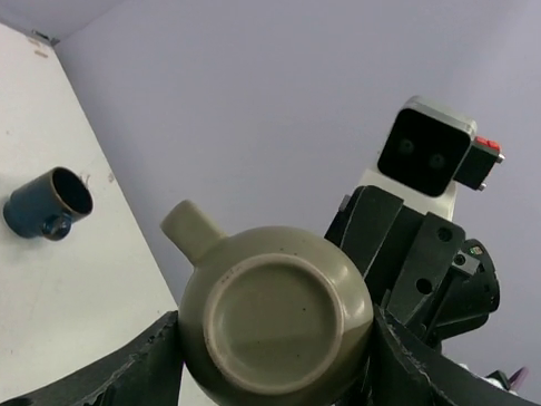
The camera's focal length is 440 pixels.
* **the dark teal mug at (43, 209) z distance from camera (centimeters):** 48.0
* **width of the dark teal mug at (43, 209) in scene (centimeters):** 6.7
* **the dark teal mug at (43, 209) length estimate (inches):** 3.7
